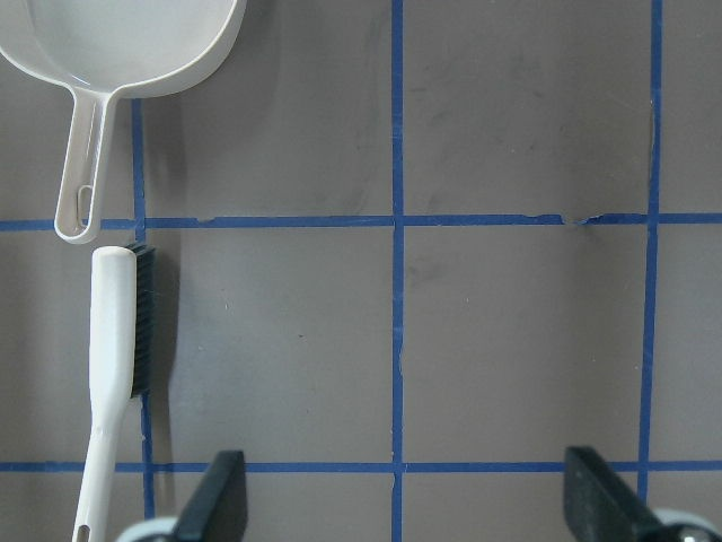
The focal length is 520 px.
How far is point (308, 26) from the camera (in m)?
0.48
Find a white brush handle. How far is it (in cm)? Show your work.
Pixel: (114, 262)
Edges: (91, 394), (129, 396)
Size in pixels = √((129 − 91)² + (396 − 394)²) = 38 px
Physical size ≈ 3.1 cm
Distance = focal length × physical size ÷ size in pixels = 520 × 3.1 ÷ 38 = 42.4 cm
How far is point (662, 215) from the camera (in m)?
0.48
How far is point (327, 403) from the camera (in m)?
0.50
